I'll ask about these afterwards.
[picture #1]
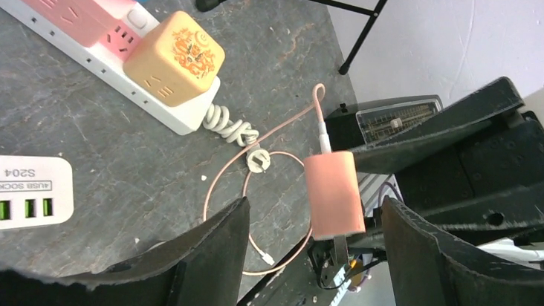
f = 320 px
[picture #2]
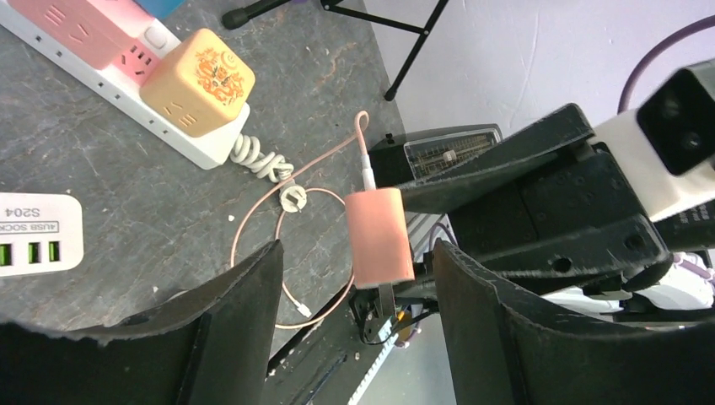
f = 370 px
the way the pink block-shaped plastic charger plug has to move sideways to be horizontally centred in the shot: right.
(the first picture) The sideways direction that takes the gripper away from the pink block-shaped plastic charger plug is right.
